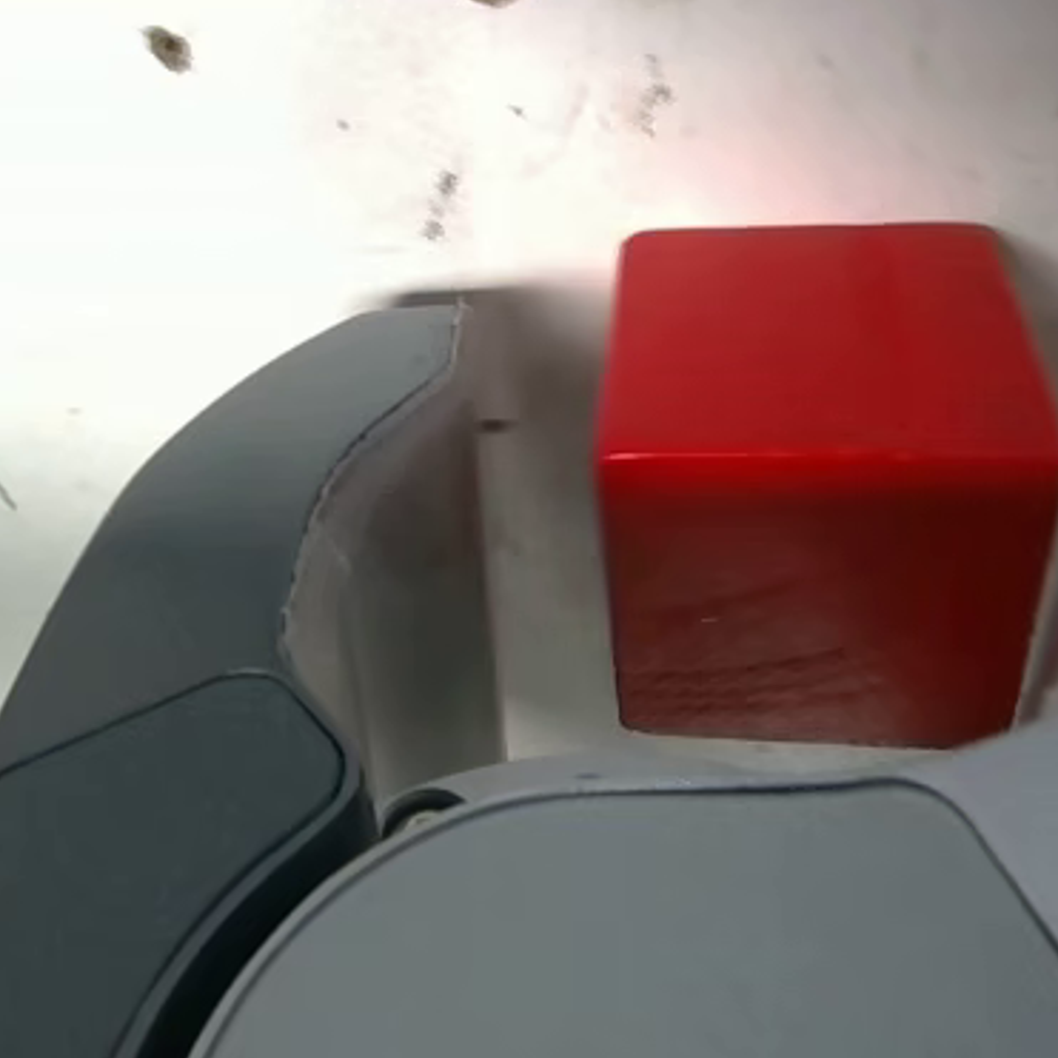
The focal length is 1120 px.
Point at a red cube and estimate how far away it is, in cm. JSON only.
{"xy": [831, 477], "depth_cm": 9.2}
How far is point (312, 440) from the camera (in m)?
0.097
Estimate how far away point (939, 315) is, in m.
0.105
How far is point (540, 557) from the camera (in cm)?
16.3
